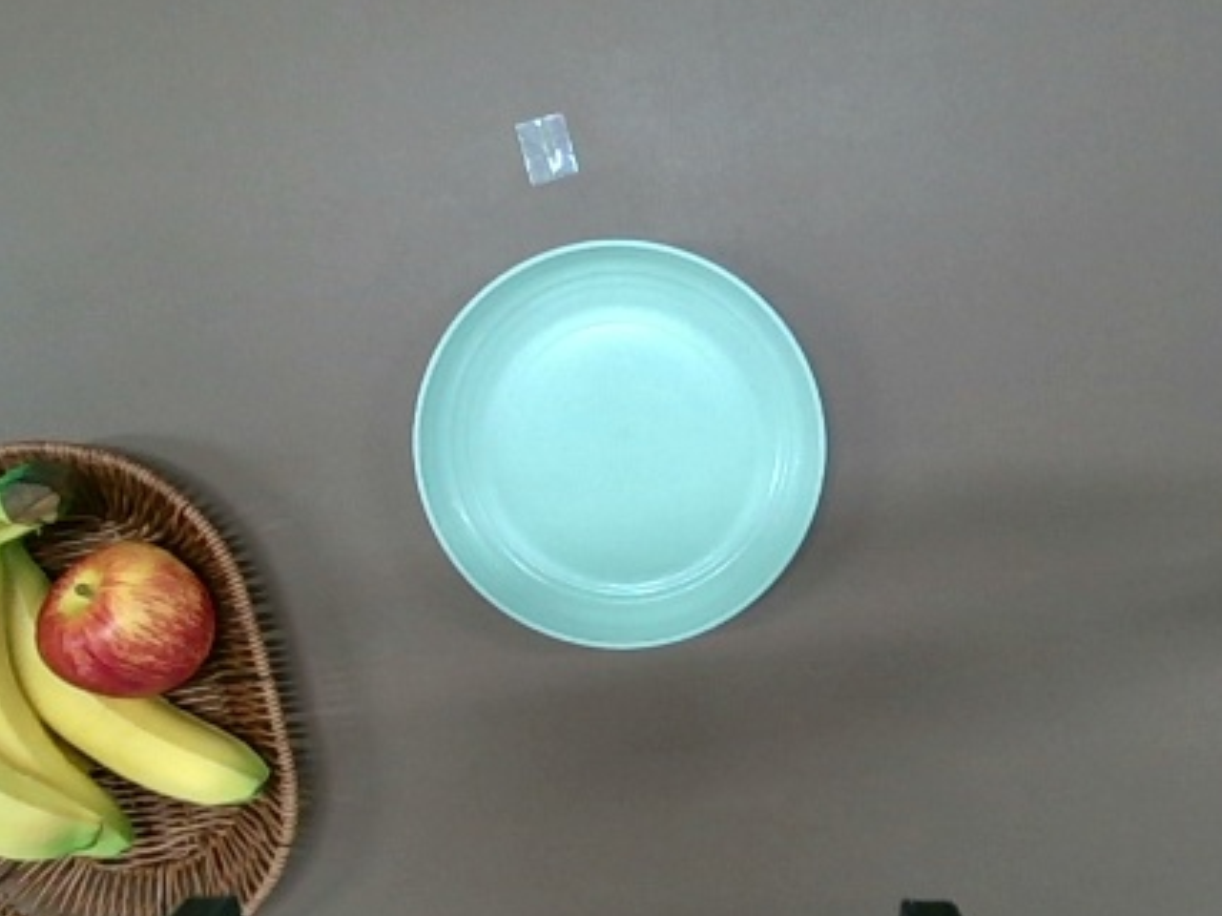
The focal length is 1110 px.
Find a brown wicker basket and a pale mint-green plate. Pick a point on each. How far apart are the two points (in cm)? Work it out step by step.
Brown wicker basket: at (93, 908), depth ≈ 59.5 cm
Pale mint-green plate: at (619, 427), depth ≈ 55.0 cm
Difference across the image ≈ 38.4 cm
Depth difference = 59.5 - 55.0 = 4.5 cm
Distance = sqrt(difference across the image^2 + depth difference^2) = sqrt(38.4^2 + 4.5^2) = 38.7 cm
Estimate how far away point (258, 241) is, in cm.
54.9
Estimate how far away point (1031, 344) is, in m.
0.538
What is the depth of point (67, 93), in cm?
54.1
